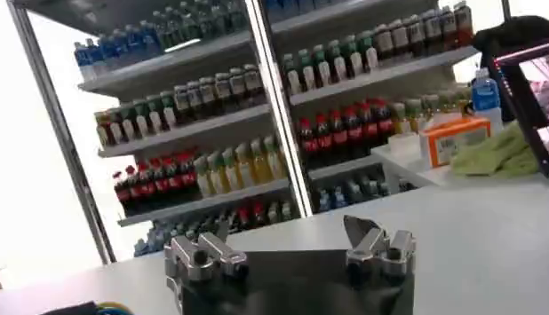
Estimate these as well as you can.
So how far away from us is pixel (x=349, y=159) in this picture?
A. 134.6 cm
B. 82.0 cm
A. 134.6 cm
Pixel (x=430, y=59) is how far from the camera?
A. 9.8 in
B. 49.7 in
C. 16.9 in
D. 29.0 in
B. 49.7 in
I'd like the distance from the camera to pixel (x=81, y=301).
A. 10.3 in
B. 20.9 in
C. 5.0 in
B. 20.9 in
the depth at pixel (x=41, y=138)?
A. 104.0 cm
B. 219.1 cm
B. 219.1 cm
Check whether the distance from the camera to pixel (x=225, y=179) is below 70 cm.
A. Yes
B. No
B. No
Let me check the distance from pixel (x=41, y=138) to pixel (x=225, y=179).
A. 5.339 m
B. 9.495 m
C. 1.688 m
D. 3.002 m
C. 1.688 m
